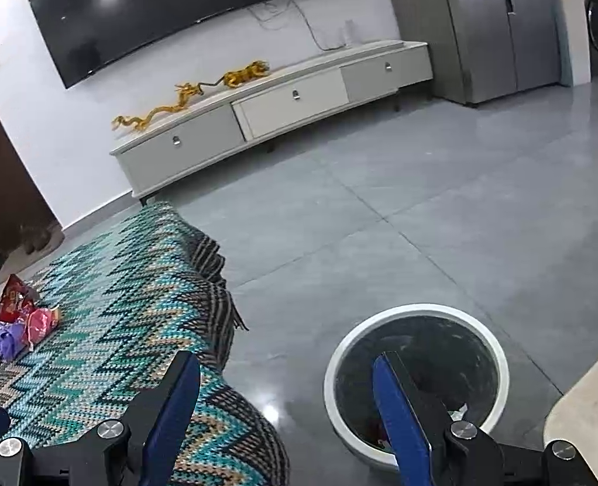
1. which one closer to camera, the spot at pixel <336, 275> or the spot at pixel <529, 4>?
spot at pixel <336, 275>
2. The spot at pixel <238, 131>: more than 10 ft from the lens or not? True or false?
False
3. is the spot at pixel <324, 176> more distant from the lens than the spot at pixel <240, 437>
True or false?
True
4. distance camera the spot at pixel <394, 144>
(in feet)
5.3
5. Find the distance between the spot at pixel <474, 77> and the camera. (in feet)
5.4
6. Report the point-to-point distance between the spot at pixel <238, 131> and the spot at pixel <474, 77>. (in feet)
4.2
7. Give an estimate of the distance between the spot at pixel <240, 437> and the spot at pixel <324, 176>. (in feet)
4.5
